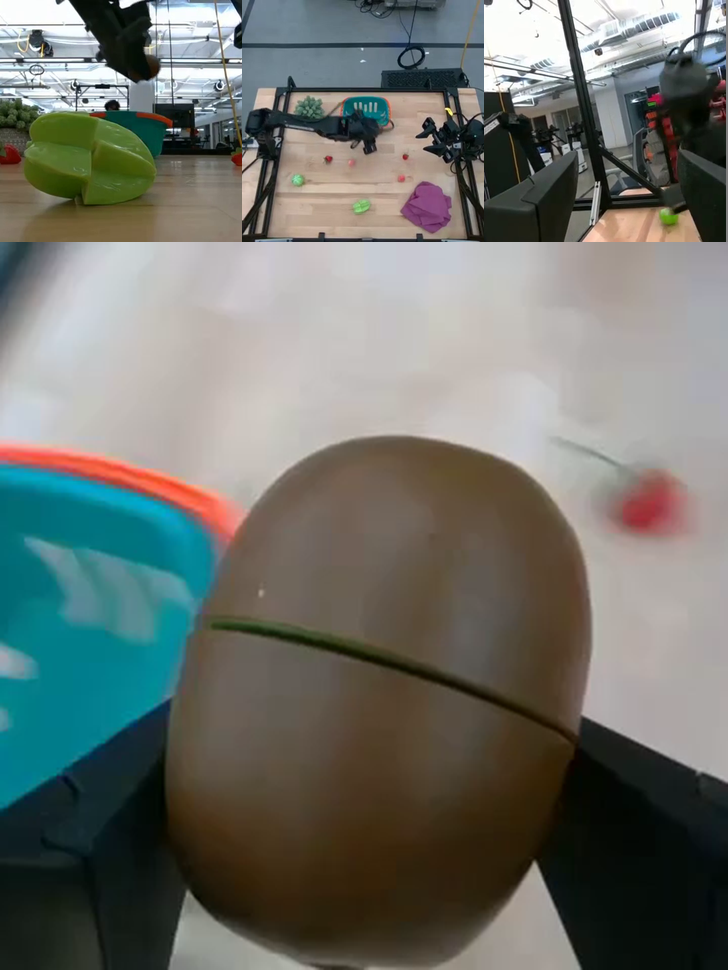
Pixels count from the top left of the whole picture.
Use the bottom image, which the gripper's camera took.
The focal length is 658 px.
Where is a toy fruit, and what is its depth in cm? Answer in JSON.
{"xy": [383, 697], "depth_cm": 7.1}
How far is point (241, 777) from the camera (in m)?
0.073
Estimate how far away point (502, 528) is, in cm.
7.7
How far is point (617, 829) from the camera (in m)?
0.075
